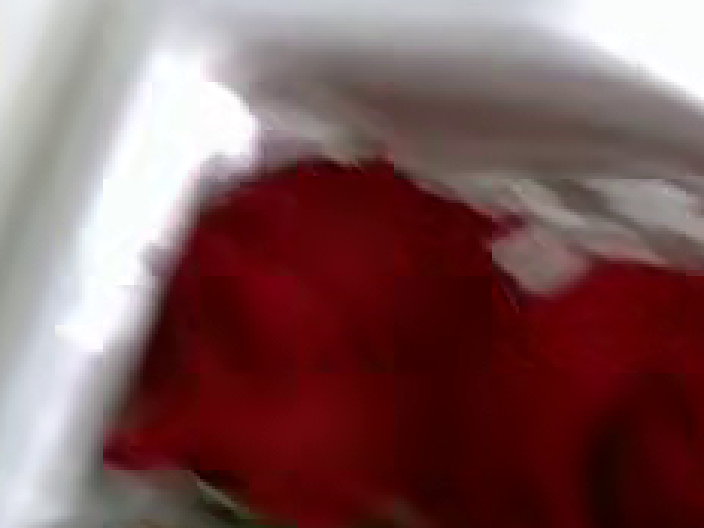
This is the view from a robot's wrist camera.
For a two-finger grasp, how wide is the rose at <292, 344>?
5.2 centimeters
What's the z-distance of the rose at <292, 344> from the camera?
19.8 centimeters
